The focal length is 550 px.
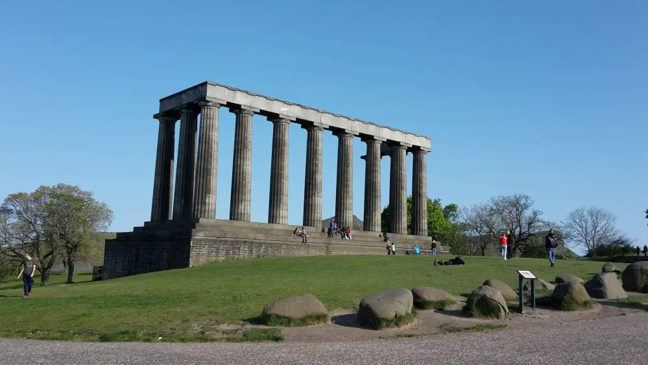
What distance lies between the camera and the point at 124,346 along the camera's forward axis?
1370 centimetres

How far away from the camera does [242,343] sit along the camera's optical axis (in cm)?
1453

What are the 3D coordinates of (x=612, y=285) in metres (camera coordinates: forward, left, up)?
(21.00, -11.00, -3.93)

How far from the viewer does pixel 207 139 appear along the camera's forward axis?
4644 centimetres

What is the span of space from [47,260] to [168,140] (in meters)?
32.2

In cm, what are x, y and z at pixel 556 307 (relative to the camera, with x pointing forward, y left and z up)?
(1889, -798, -429)

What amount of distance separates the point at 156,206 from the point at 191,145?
7.60m

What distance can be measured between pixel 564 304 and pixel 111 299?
1762 cm

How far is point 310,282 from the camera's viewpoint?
86.8ft

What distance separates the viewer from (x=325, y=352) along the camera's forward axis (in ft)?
41.5

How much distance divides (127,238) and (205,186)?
358 inches

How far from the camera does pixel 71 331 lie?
16.1 meters

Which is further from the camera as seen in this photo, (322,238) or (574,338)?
(322,238)

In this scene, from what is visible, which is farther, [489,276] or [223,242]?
[223,242]

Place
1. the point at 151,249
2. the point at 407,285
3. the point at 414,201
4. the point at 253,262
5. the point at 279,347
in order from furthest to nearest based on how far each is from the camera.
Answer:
the point at 414,201 → the point at 151,249 → the point at 253,262 → the point at 407,285 → the point at 279,347

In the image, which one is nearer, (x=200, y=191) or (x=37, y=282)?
(x=200, y=191)

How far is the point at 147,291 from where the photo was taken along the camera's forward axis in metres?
25.8

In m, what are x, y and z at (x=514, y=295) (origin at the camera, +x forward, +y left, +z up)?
(19.86, -6.89, -4.07)

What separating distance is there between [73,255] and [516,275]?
5801 cm

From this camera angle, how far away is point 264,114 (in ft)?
168

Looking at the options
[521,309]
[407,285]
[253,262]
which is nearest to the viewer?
[521,309]

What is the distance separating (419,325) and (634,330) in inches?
228

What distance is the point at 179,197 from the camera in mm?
48375
